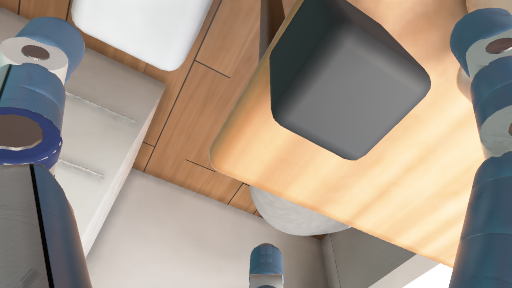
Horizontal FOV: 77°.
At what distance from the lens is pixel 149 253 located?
3.604ft

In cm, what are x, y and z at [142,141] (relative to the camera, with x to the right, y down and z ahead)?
(-43.6, -1.0, 123.7)

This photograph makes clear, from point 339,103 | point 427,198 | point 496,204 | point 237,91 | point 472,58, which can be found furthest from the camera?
point 237,91

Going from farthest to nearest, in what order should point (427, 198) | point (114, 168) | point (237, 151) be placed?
point (114, 168) > point (427, 198) > point (237, 151)

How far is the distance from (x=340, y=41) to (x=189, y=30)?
24.46 inches

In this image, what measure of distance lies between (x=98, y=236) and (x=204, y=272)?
379 mm

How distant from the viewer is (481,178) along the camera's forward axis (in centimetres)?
6.5

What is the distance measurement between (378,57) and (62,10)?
109.3 cm

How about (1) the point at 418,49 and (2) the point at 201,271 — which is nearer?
(1) the point at 418,49

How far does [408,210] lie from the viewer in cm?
34.7

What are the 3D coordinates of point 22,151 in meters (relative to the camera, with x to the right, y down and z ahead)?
(-0.047, 0.002, 0.065)

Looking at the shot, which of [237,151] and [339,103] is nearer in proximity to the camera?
[339,103]

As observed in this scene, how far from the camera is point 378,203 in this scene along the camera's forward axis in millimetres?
341

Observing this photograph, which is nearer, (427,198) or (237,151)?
(237,151)

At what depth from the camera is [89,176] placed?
27.26 inches

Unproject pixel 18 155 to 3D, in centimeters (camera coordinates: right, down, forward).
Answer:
(-4.7, 0.2, 6.4)

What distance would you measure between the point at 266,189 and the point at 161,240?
941 millimetres

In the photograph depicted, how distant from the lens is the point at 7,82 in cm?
7.8

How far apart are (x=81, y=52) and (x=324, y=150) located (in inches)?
9.06

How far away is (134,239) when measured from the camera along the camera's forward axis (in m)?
1.108

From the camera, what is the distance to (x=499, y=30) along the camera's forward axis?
90 millimetres

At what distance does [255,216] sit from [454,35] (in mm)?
1424

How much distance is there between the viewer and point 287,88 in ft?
0.546
